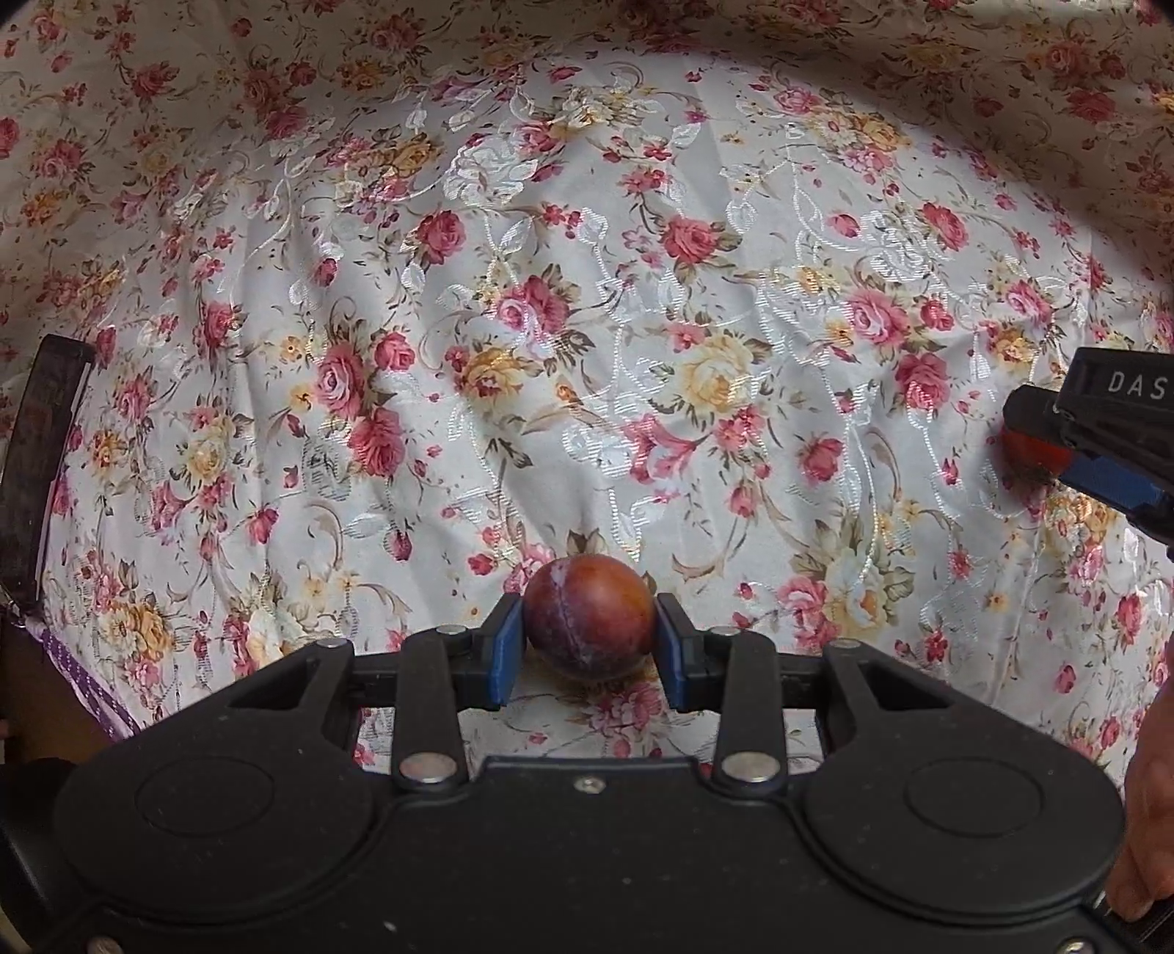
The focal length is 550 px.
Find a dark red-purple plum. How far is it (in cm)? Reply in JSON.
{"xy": [591, 621], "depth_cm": 13.0}
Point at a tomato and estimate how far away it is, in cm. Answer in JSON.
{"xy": [1024, 453], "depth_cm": 16.1}
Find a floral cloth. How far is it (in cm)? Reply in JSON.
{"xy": [588, 331], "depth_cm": 19.2}
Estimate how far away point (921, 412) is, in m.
0.181
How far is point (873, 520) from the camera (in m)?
0.174
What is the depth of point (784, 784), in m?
0.057
